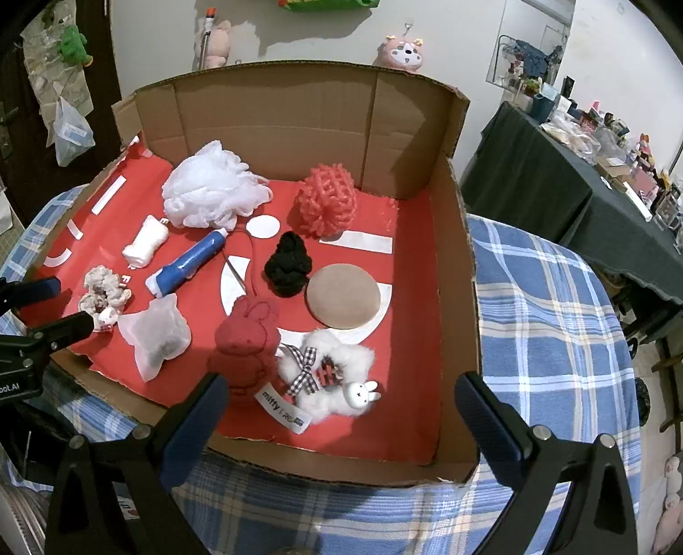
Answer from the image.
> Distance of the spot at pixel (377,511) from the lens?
around 11.7 cm
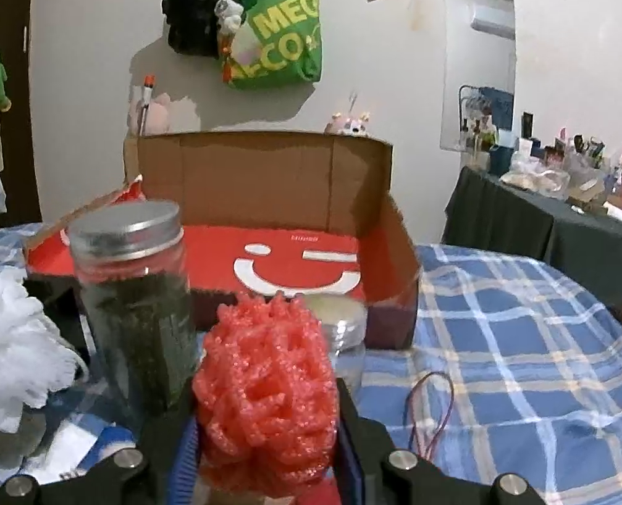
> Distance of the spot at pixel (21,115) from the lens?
around 124.2 cm
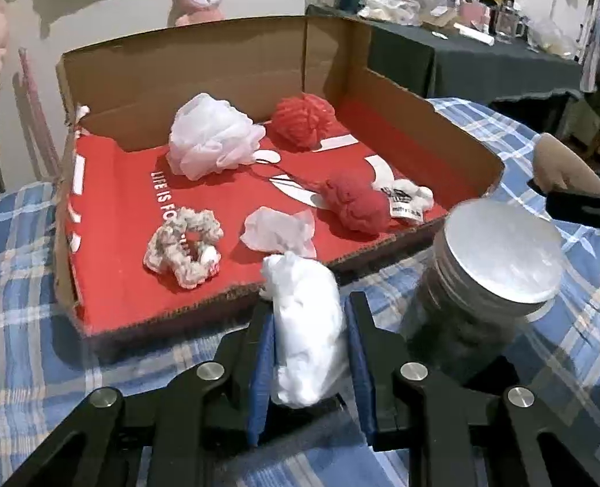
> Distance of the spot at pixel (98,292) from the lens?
around 21.0 cm
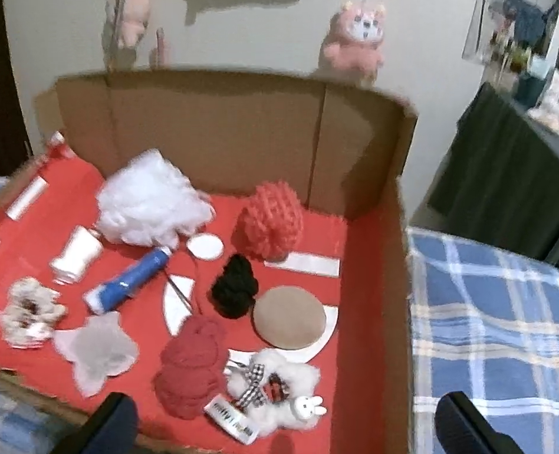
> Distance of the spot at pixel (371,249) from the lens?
around 30.6 cm
